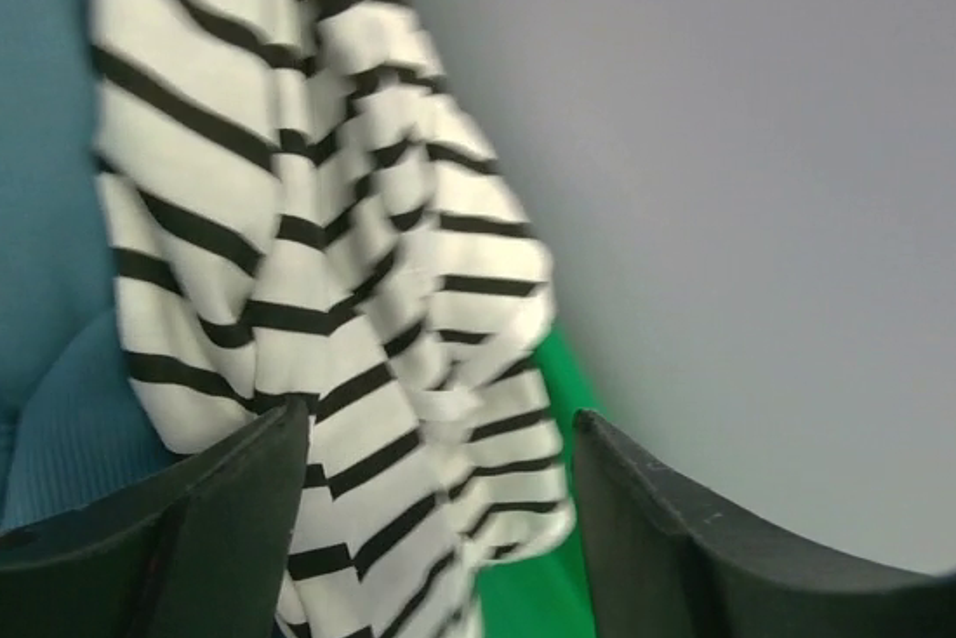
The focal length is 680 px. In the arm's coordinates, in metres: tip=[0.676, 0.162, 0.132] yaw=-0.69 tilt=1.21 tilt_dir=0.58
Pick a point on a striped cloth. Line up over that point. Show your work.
Striped cloth: at (322, 242)
Spot straight below the gripper: (379, 430)
Gap right in the image ≈ -0.021 m
Gap up in the image ≈ 0.043 m
Image right, in the arm's axes = (cos(yaw), sin(yaw)) = (cos(-0.69), sin(-0.69)) = (0.771, -0.637)
Image up, in the arm's axes = (-sin(yaw), cos(yaw)) = (0.637, 0.771)
Move = gap right * image right + gap up * image up = -0.021 * (0.771, -0.637) + 0.043 * (0.637, 0.771) = (0.011, 0.047) m
New position = tip + move = (0.676, 0.162) + (0.011, 0.047) = (0.687, 0.209) m
Length of the move = sqrt(0.011^2 + 0.047^2) = 0.048 m
Lined up already (within 0.02 m)? 0.048 >= 0.02, so no
